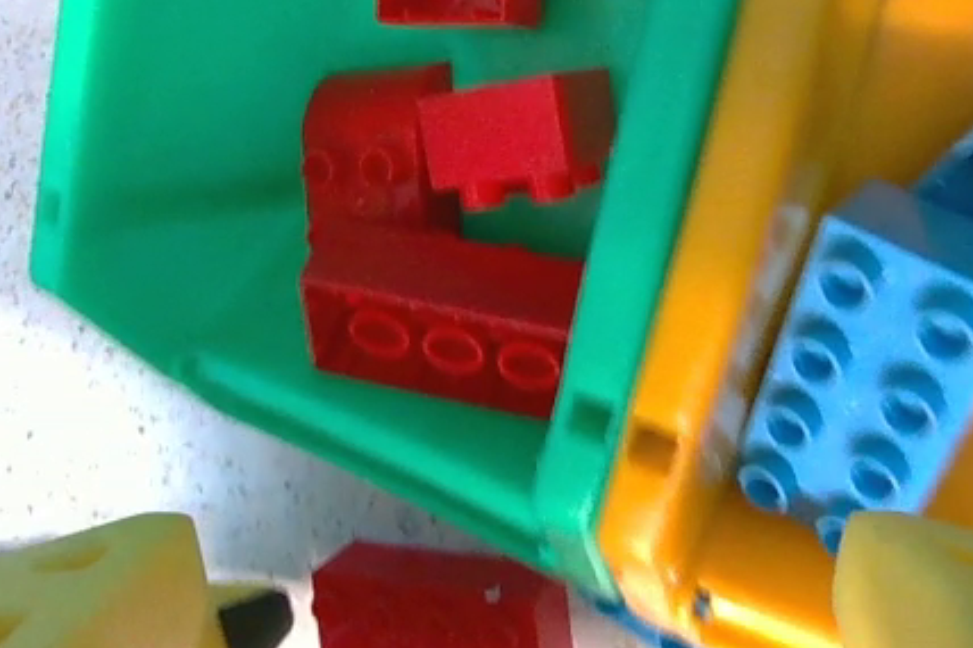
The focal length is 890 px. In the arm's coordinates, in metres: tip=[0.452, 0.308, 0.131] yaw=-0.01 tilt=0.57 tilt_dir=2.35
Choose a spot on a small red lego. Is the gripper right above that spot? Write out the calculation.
Small red lego: at (462, 630)
Going straight down, the gripper lands at: (617, 459)
Offset right in the image: about -0.058 m
Offset up in the image: about -0.069 m
Image right, in the arm's axes = (cos(yaw), sin(yaw)) = (cos(-0.01), sin(-0.01)) = (1.000, -0.010)
Image up, in the arm's axes = (-sin(yaw), cos(yaw)) = (0.010, 1.000)
Move = offset right * image right + offset up * image up = -0.058 * (1.000, -0.010) + (-0.069) * (0.010, 1.000) = (-0.059, -0.068) m
Target = tip + move = (0.452, 0.308) + (-0.059, -0.068) = (0.393, 0.240) m
Length of the move = sqrt((-0.059)^2 + (-0.068)^2) = 0.090 m
Lined up (within 0.02 m)? 0.090 >= 0.02, so no
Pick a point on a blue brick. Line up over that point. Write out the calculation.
Blue brick: at (917, 296)
Going straight down, the gripper lands at: (617, 459)
Offset right in the image: about 0.038 m
Offset up in the image: about 0.020 m
Image right, in the arm's axes = (cos(yaw), sin(yaw)) = (cos(-0.01), sin(-0.01)) = (1.000, -0.010)
Image up, in the arm's axes = (-sin(yaw), cos(yaw)) = (0.010, 1.000)
Move = offset right * image right + offset up * image up = 0.038 * (1.000, -0.010) + 0.020 * (0.010, 1.000) = (0.038, 0.020) m
Target = tip + move = (0.452, 0.308) + (0.038, 0.020) = (0.490, 0.328) m
Length of the move = sqrt(0.038^2 + 0.020^2) = 0.043 m
Lined up already (within 0.02 m)? 0.043 >= 0.02, so no
